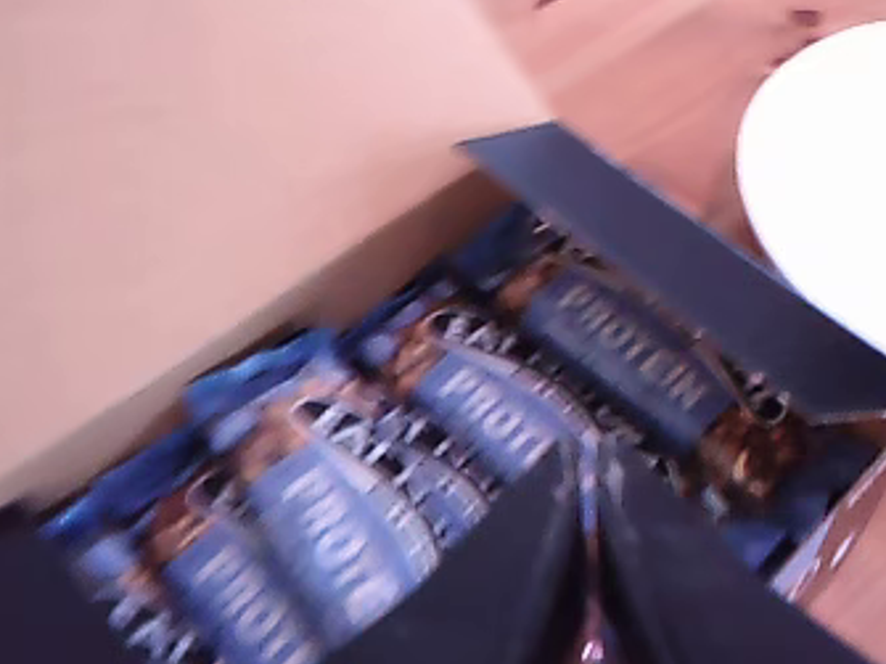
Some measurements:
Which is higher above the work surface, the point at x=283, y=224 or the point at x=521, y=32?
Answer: the point at x=283, y=224
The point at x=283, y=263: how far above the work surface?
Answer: around 0.090 m
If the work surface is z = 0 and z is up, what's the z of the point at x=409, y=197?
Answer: around 0.088 m
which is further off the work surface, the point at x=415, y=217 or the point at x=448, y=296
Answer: the point at x=415, y=217
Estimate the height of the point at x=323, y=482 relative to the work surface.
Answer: around 0.077 m
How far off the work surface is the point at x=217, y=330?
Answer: around 0.087 m
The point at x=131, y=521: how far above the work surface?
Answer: around 0.055 m
